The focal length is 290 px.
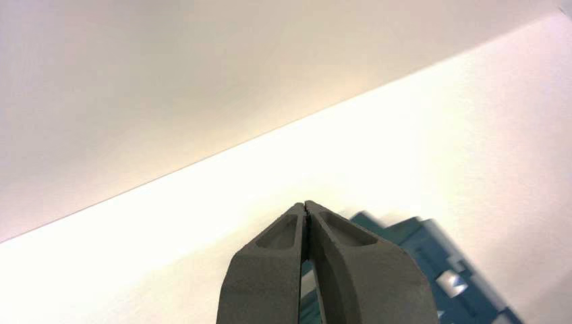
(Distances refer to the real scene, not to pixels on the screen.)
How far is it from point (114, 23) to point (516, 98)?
612mm

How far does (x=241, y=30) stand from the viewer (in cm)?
44.4

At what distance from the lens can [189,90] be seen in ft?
1.338

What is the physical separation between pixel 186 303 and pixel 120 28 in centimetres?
40.4

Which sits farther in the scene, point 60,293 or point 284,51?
point 284,51

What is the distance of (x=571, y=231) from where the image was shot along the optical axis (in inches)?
14.54

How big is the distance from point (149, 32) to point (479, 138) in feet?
1.648

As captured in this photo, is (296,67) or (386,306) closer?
(386,306)

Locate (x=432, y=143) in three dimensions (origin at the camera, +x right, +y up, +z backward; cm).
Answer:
(20.0, 2.9, -39.7)

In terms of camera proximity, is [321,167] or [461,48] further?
[461,48]

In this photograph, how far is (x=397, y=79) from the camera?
1.388 ft

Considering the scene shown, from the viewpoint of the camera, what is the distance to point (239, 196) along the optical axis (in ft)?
1.192

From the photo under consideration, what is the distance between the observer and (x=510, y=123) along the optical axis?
41.2 cm

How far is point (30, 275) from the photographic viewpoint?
32.5 cm

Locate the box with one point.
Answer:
[418,250]

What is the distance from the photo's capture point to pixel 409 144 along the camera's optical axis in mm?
395

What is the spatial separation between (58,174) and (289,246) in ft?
1.291

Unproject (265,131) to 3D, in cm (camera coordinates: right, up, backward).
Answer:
(-2.6, 4.3, -38.8)
